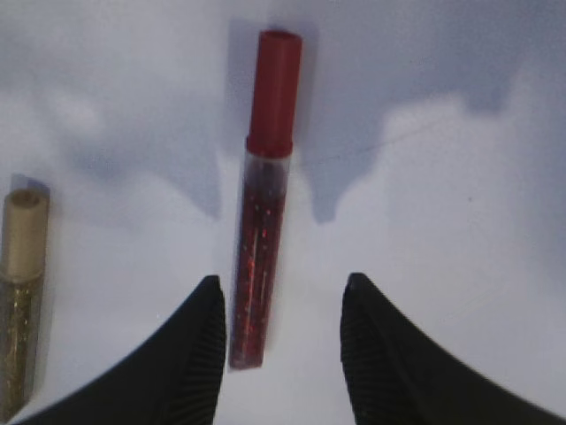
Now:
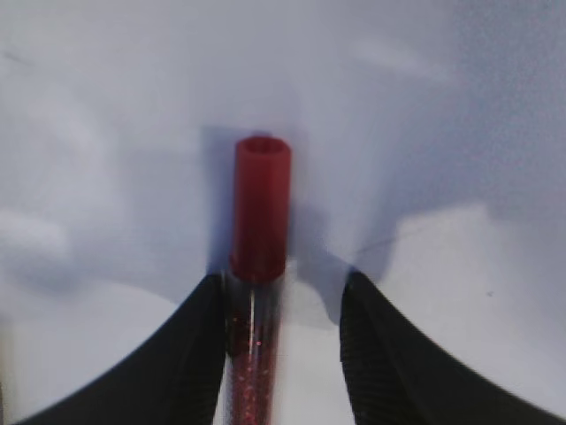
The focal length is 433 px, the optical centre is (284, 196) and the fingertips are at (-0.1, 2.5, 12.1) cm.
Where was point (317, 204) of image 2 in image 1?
[322, 103]
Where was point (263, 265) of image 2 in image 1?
[273, 142]
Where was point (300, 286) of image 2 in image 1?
[302, 183]
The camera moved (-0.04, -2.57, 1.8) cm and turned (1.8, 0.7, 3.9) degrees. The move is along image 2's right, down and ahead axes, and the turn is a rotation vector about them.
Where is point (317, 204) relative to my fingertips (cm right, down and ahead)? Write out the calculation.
In image 1: (322, 103)
Lens distortion: small
With the camera's turn undone = (322, 103) rotated by (-1.8, -0.7, -3.9) degrees = (311, 115)
Shift in y = 115 - 204 = -89 px
Pixels from centre = 115 - 196 = -81 px
Depth = (focal length * move down - pixels from centre * move ahead) / shift = (433 * (-2.57) - (-81) * 1.8) / (-89) = (-1112.81 - (-145.8)) / (-89) = -967.01 / (-89) = 10.9 cm
Right of the camera = (x - centre x) * depth / focal length = (317 - 284) * 10.9 / 433 = 0.8 cm
Down from the camera = (y - centre y) * depth / focal length = (204 - 196) * 10.9 / 433 = 0.2 cm
Offset = (right, down, depth) - fingertips = (0.8, 0.2, 10.9) - (-0.1, 2.5, 12.1) = (0.9, -2.3, -1.2) cm
Is that point where the fingertips would close? no
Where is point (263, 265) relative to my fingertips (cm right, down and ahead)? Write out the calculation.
In image 1: (273, 142)
Lens distortion: small
With the camera's turn undone = (273, 142) rotated by (-1.8, -0.7, -3.9) degrees = (265, 157)
Shift in y = 157 - 265 = -108 px
Pixels from centre = 157 - 196 = -39 px
Depth = (focal length * move down - pixels from centre * move ahead) / shift = (433 * (-2.57) - (-39) * 1.8) / (-108) = (-1112.81 - (-70.2)) / (-108) = -1042.61 / (-108) = 9.7 cm
Right of the camera = (x - centre x) * depth / focal length = (263 - 284) * 9.7 / 433 = -0.5 cm
Down from the camera = (y - centre y) * depth / focal length = (265 - 196) * 9.7 / 433 = 1.5 cm
Offset = (right, down, depth) - fingertips = (-0.5, 1.5, 9.7) - (-0.1, 2.5, 12.1) = (-0.4, -1.0, -2.4) cm
Is that point where the fingertips would close? no
